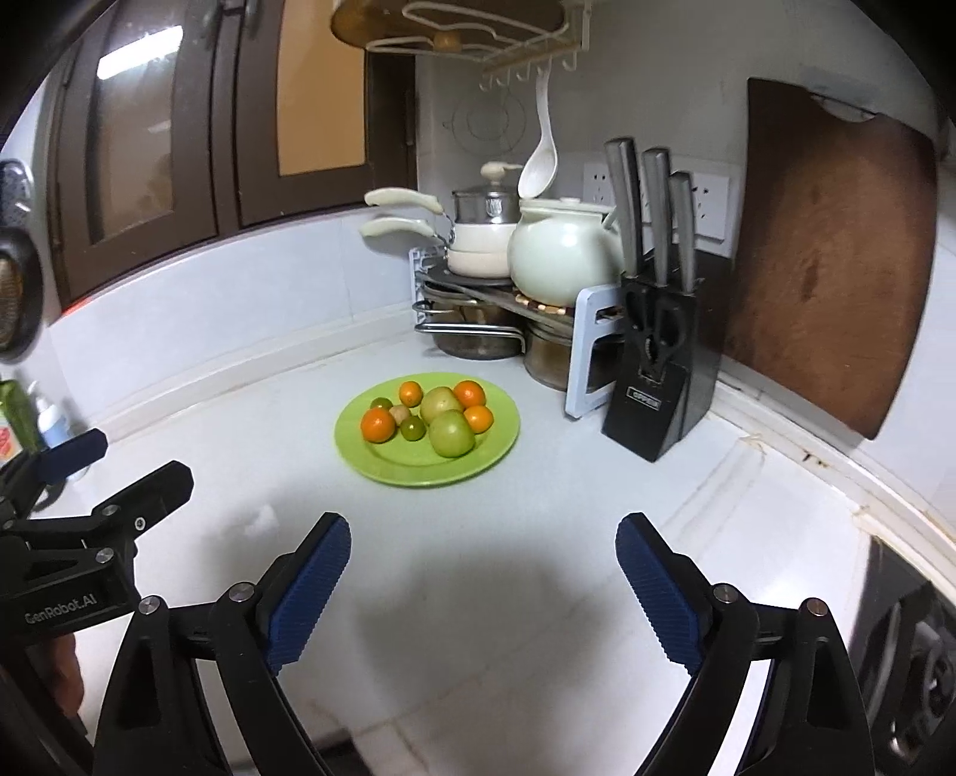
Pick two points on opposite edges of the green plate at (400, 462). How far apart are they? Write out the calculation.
Real size ≈ 21.7 cm
Edges: (335, 440), (519, 419)
Apparent size = √((519 - 335)² + (440 - 419)²) = 185 px
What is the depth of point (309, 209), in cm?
54.8
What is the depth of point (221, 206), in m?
0.44
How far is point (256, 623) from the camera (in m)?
0.06
